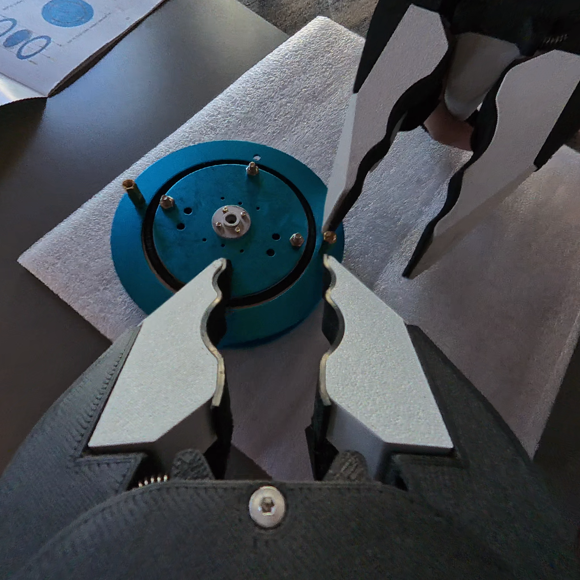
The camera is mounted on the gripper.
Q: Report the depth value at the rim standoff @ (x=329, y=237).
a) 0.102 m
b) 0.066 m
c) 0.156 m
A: c)
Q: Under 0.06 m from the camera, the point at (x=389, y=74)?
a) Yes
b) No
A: b)
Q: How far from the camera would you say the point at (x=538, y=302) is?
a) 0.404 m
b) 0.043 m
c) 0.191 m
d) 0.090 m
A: c)
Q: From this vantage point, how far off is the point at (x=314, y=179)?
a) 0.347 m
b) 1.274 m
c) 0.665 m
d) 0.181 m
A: d)
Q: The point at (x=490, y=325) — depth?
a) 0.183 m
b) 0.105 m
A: a)
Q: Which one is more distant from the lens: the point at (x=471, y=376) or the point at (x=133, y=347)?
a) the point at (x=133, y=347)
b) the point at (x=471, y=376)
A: b)
